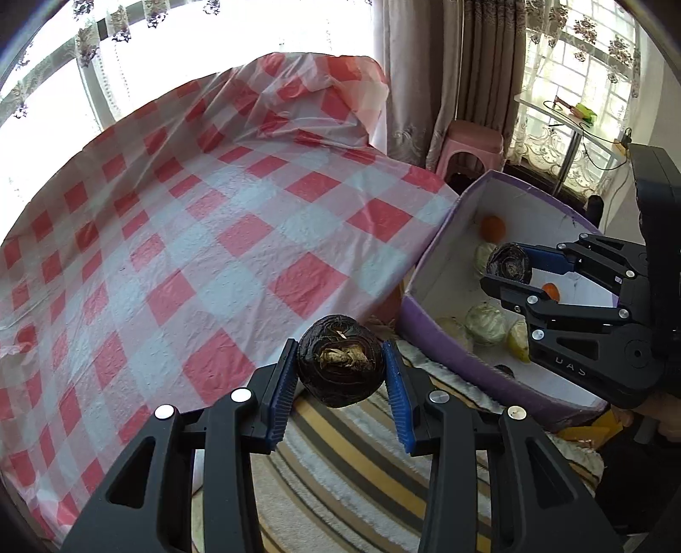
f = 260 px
Input: which is deeper the spot at x=310, y=220 or the spot at x=552, y=339
Output: spot at x=310, y=220
Input: Let me know whether the spot at x=191, y=170 is farther from the camera than 700 millimetres. True or false?
Output: False
Input: As seen in the photo, which lies farther from the camera: the spot at x=422, y=319 or the spot at x=310, y=85?
Output: spot at x=310, y=85
Input: Check whether the spot at x=288, y=293 lies at a greater depth than the spot at x=473, y=119. True or false?
Output: False
Input: Measure how far the spot at x=191, y=170 and the spot at x=288, y=293 are from each other. [mm] Digits only.
Output: 381
